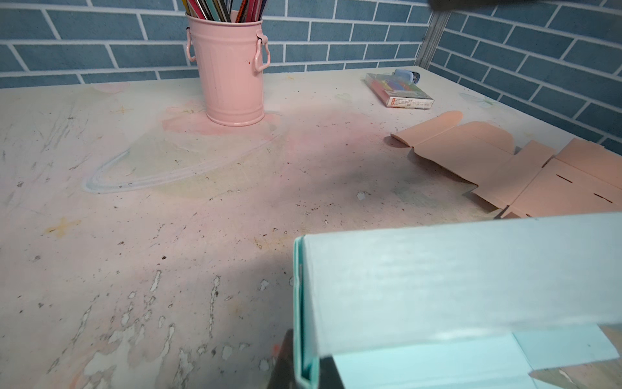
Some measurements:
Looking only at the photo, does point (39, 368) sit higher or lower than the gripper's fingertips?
lower
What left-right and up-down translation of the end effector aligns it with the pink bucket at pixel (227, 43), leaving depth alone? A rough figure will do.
9 cm to the left and 14 cm up
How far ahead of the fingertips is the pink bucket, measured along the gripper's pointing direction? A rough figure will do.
26 cm
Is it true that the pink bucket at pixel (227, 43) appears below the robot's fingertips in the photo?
no
